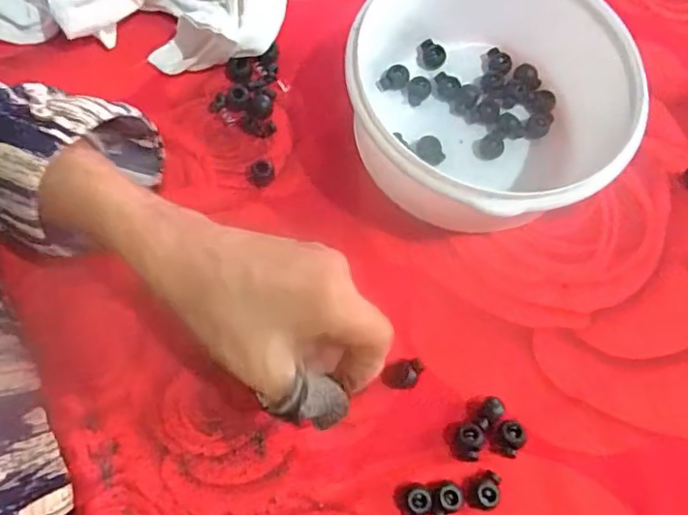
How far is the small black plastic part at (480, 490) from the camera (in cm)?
30.3
